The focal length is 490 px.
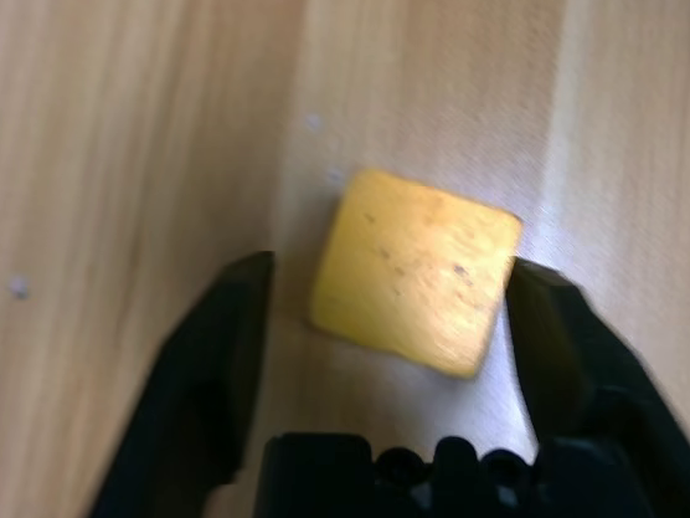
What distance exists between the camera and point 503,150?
136 millimetres

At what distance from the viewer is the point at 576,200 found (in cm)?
13.6

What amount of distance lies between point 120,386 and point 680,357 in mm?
153

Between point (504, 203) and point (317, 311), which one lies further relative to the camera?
point (504, 203)

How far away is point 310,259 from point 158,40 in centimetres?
7.6

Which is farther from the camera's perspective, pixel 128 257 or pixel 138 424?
pixel 128 257

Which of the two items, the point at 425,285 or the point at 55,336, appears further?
the point at 55,336

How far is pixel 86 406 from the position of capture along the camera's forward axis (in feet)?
0.43

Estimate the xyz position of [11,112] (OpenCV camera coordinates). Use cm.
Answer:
(-9.3, -4.1, 13.7)

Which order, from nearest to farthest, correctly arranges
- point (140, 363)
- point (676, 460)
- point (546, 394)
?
point (676, 460) → point (546, 394) → point (140, 363)

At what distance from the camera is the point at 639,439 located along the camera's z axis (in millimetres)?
67

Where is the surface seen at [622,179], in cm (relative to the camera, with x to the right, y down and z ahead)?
(7.9, -2.3, 13.6)

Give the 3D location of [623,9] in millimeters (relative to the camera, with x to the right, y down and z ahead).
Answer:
(81, -73, 139)

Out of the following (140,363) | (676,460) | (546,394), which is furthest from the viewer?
(140,363)

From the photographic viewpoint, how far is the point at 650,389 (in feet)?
0.23

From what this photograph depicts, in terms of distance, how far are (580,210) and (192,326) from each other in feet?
0.35

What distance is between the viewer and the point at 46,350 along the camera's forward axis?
133 millimetres

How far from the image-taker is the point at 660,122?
137 millimetres

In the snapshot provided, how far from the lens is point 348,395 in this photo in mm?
133

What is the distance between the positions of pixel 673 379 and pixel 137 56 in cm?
17.4

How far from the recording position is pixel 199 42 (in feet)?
0.45

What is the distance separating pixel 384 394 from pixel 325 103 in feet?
0.27
